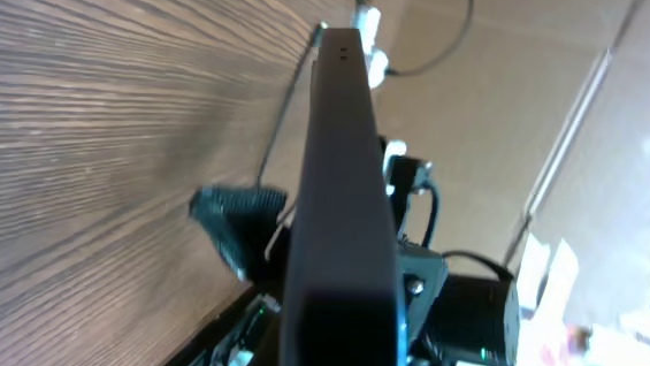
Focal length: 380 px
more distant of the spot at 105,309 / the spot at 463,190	The spot at 463,190.
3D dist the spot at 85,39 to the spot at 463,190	89.0 cm.
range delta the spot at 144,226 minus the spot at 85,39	9.3 cm.
